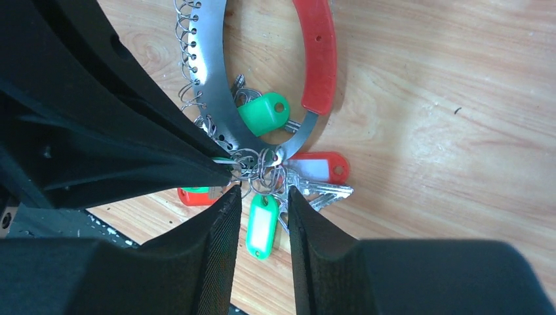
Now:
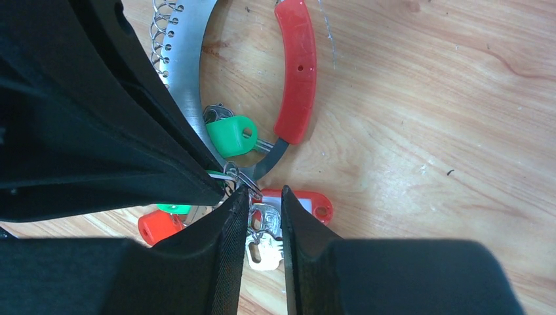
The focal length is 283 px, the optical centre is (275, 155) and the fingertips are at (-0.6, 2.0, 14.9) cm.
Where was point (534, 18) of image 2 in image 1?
out of view
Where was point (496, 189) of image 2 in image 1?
[507, 123]
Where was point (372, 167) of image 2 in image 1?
[378, 113]
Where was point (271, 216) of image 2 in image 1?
[291, 177]
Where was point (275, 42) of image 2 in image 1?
[276, 3]
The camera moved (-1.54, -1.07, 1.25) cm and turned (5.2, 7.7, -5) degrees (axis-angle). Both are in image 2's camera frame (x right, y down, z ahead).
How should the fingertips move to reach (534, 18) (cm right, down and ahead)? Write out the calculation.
Match in image 1: out of view, so can't triangulate
Depth: about 13.1 cm
Right of the camera = (x - centre x) * depth / focal length = (534 - 275) * 13.1 / 283 = 12.0 cm
Down from the camera = (y - centre y) * depth / focal length = (18 - 155) * 13.1 / 283 = -6.3 cm
Offset = (right, down, depth) - fingertips = (12.0, -6.3, 13.1) - (-0.6, 2.0, 14.9) = (12.6, -8.3, -1.8) cm
Would closing now pinch that exact spot? no
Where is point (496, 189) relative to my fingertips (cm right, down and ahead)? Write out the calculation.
Match in image 1: (507, 123)
Lens distortion: small
Corrected for the turn = (507, 123) rotated by (-5.2, -7.7, 5) degrees = (450, 167)
Disparity in x = 450 - 496 = -46 px
Pixels from centre = 450 - 275 = 175 px
Depth = (focal length * move right - pixels from centre * move ahead) / disparity = (283 * (-1.54) - 175 * 1.25) / (-46) = (-435.82 - 218.75) / (-46) = -654.57 / (-46) = 14.2 cm
Right of the camera: about 11.3 cm
Down from the camera: about 1.7 cm
Offset = (right, down, depth) - fingertips = (11.3, 1.7, 14.2) - (-0.6, 2.0, 14.9) = (11.9, -0.3, -0.7) cm
Would closing now pinch that exact spot? no
